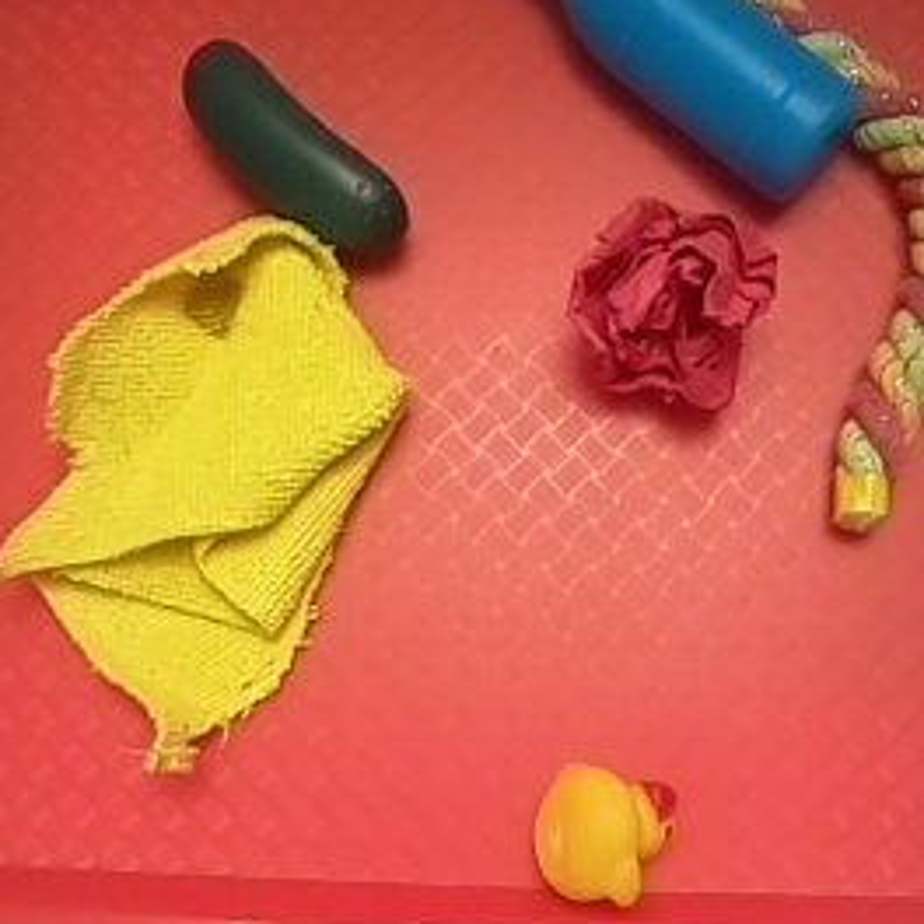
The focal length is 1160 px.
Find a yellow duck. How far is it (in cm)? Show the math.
Location: (603, 831)
Edges: (582, 901), (617, 776)
Span in the image = √((617 − 582)² + (901 − 776)²) = 130 px
Real span ≈ 3.0 cm
Distance = focal length × real span ÷ span in the image = 1160 × 3.0 ÷ 130 = 26.8 cm
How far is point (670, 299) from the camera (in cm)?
26.0
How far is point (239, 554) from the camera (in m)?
0.283
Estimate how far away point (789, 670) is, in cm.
28.8
